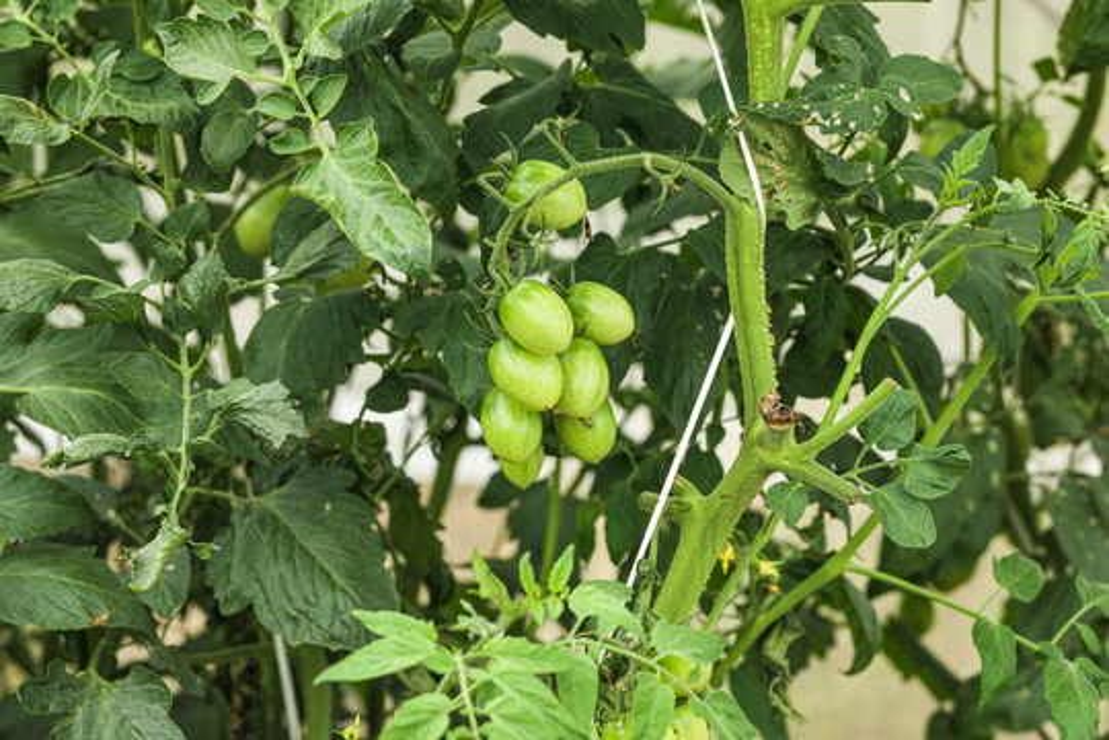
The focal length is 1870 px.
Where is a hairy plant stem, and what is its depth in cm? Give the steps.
Position in the image: (873, 523)
Endpoints: (713, 679), (1038, 288)
Span in the image = sqrt((1038 - 713)^2 + (679 - 288)^2) = 508 px
True span: about 38.2 cm
Depth = focal length * true span / span in the image = 1870 * 38.2 / 508 = 140.6 cm
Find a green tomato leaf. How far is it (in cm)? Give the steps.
Position in the image: (307, 560)
Endpoints: (257, 496), (364, 640)
Span in the image = sqrt((364 - 257)^2 + (640 - 496)^2) = 179 px
True span: about 12.7 cm
Depth = focal length * true span / span in the image = 1870 * 12.7 / 179 = 132.7 cm
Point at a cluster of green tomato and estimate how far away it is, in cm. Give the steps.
Position in the image: (553, 375)
Endpoints: (520, 486), (580, 282)
Span in the image = sqrt((580 - 520)^2 + (486 - 282)^2) = 213 px
True span: about 12.5 cm
Depth = focal length * true span / span in the image = 1870 * 12.5 / 213 = 109.7 cm
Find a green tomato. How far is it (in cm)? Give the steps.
Position in the image: (553, 202)
Endpoints: (512, 173), (584, 216)
Span in the image = sqrt((584 - 512)^2 + (216 - 173)^2) = 84 px
True span: about 5.0 cm
Depth = focal length * true span / span in the image = 1870 * 5.0 / 84 = 111.3 cm
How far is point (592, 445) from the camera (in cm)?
113.8
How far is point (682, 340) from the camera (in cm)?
136.6
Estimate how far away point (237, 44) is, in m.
1.125
